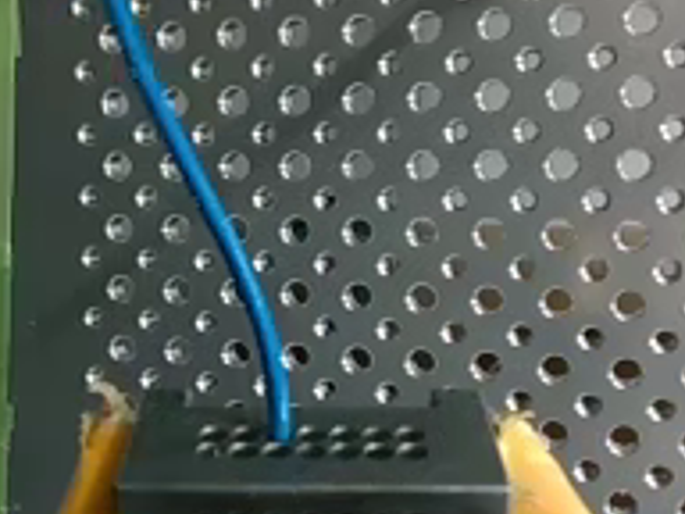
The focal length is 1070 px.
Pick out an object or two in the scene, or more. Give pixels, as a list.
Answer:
- blue cable [201, 183]
- black connector [319, 455]

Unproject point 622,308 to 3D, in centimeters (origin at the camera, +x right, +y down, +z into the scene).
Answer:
(8.2, 1.5, 31.9)

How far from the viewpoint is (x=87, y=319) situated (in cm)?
35.5

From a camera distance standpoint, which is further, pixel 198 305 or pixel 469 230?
pixel 198 305

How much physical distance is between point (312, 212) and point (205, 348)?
0.06 m

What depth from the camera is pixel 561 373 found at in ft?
1.06

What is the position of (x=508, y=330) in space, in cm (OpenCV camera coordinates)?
(5.0, 2.2, 32.4)

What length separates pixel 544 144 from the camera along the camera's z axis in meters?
0.32

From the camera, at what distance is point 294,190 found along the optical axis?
33.4 centimetres

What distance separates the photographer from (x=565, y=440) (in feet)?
1.06

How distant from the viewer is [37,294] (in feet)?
1.18

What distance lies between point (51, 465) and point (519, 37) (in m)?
0.21

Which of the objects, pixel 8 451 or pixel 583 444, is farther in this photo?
pixel 8 451

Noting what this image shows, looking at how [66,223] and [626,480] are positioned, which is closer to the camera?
[626,480]

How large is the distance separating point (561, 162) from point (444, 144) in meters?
0.03

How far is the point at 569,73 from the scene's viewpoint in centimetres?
31.3

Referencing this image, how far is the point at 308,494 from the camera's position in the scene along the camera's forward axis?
106 mm

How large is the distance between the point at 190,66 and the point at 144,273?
0.223 ft
